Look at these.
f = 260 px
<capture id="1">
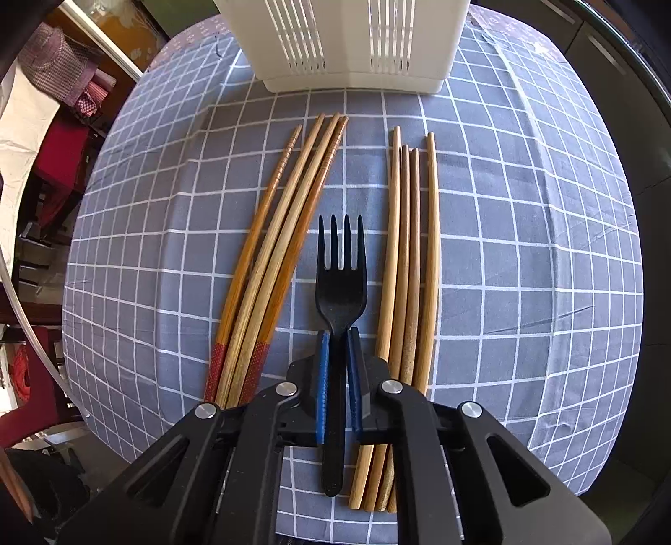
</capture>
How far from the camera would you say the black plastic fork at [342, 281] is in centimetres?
13.2
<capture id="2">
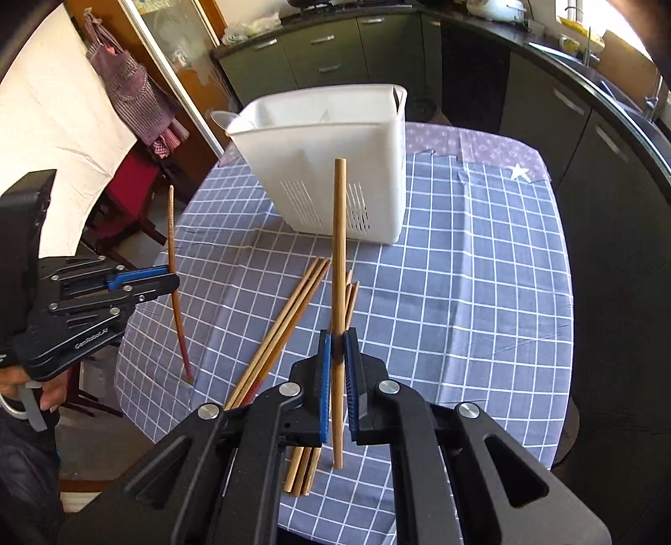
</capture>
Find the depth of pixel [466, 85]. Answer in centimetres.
88.9
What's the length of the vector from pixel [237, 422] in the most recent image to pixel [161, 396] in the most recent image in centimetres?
29.8
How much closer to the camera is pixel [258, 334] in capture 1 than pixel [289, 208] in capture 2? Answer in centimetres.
13.2
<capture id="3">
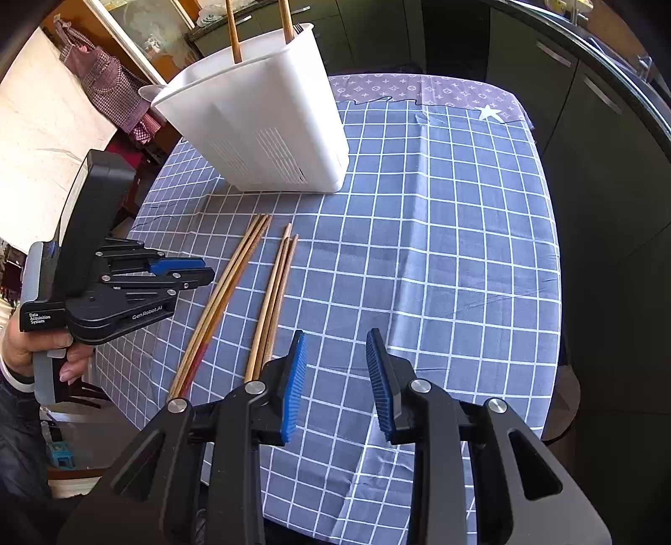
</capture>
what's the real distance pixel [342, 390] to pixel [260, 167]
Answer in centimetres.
21.4
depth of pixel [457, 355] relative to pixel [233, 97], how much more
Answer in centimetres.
3.8
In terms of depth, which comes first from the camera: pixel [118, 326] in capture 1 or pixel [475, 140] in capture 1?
pixel [475, 140] in capture 1
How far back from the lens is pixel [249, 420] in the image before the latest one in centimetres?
6.4
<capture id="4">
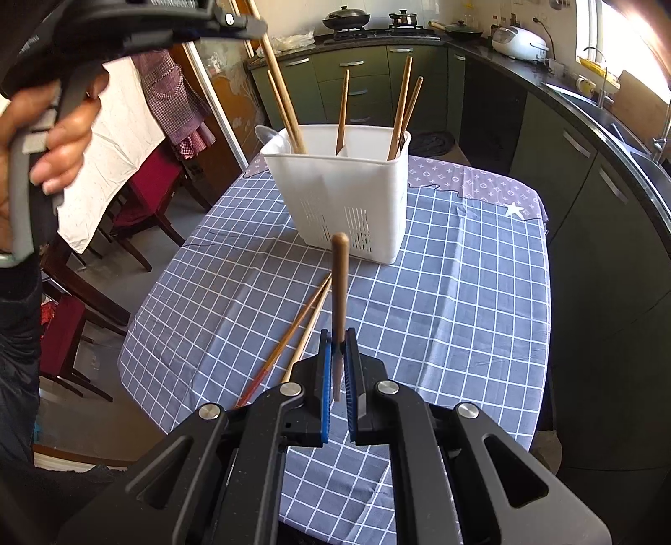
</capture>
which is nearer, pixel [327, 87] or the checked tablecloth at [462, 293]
checked tablecloth at [462, 293]
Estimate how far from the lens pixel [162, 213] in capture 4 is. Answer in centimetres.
116.6
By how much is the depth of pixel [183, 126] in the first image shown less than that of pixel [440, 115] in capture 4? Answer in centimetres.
133.1
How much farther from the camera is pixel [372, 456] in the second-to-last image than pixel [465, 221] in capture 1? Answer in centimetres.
3.6
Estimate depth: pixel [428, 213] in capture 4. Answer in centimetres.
35.8
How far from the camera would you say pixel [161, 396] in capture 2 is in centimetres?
26.1
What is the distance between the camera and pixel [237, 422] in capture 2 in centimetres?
7.0
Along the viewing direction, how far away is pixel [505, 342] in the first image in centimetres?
12.0
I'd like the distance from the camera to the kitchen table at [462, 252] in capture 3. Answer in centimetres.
20.1
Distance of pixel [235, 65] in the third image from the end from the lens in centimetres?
112.8
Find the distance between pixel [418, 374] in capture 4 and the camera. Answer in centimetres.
24.7
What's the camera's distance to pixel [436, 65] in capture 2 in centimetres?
107.9
